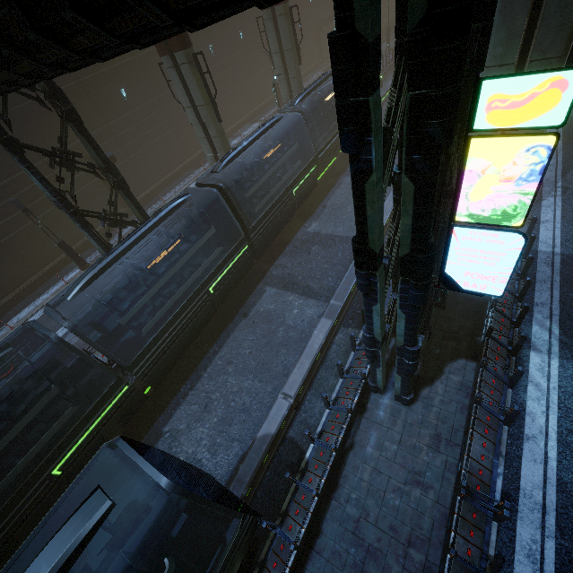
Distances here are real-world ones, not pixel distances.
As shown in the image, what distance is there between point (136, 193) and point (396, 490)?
1177 inches

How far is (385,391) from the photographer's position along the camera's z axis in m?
9.89

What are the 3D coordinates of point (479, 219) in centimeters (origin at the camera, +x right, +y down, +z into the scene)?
(263, -92, 392)

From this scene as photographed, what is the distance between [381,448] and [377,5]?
9.99 m

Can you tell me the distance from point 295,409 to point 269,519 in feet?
11.6

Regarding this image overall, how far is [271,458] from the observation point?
10.2m

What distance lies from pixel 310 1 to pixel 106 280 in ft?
166

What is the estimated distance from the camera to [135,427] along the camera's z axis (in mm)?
12571

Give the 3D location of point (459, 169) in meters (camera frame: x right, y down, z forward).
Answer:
(2.16, -1.45, 3.58)

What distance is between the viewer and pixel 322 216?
769 inches

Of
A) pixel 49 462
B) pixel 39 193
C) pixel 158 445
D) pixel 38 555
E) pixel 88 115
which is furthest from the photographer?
pixel 88 115

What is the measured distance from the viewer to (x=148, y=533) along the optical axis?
6.12 meters

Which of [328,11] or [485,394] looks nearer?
[485,394]

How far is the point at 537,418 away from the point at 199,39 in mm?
39095

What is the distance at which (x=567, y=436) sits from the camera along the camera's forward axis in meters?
7.90

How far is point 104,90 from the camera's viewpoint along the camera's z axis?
23402mm

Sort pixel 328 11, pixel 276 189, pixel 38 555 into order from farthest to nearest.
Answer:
1. pixel 328 11
2. pixel 276 189
3. pixel 38 555

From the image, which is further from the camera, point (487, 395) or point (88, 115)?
point (88, 115)

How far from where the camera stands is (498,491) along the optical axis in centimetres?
748

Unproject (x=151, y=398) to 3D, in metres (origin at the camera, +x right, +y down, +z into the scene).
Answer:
(-6.30, 5.21, 13.35)

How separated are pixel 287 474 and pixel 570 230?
15.1 m

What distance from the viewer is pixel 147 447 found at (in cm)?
691

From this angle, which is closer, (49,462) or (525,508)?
(525,508)
